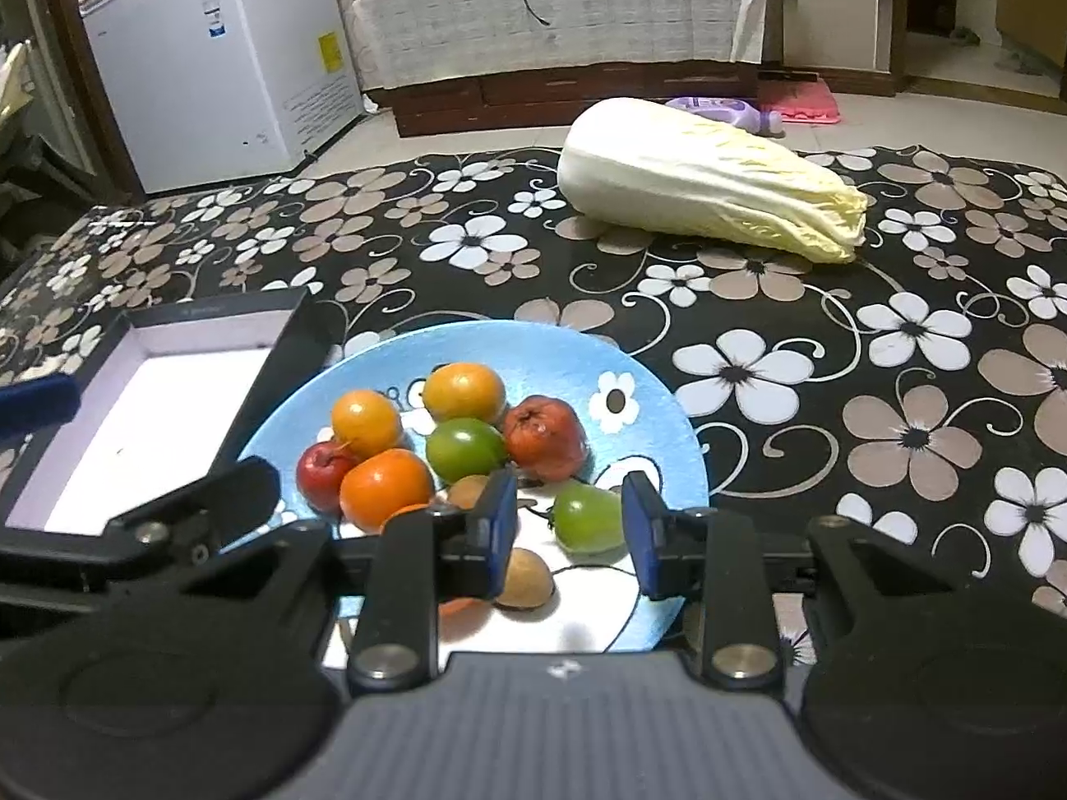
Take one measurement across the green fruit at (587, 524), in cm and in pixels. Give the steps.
Physical span ≈ 2.6 cm
Endpoints: (587, 554), (589, 485)
Span in pixels = √((589 − 587)² + (554 − 485)²) = 69 px
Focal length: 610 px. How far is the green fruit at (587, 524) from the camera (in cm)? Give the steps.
Distance = focal length × physical span / span in pixels = 610 × 2.6 / 69 = 23.0 cm
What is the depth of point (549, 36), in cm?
161.7
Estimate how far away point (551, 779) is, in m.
0.04
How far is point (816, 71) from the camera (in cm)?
186.4
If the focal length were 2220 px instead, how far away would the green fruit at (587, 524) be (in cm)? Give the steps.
Distance = focal length × physical span / span in pixels = 2220 × 2.6 / 69 = 83.7 cm
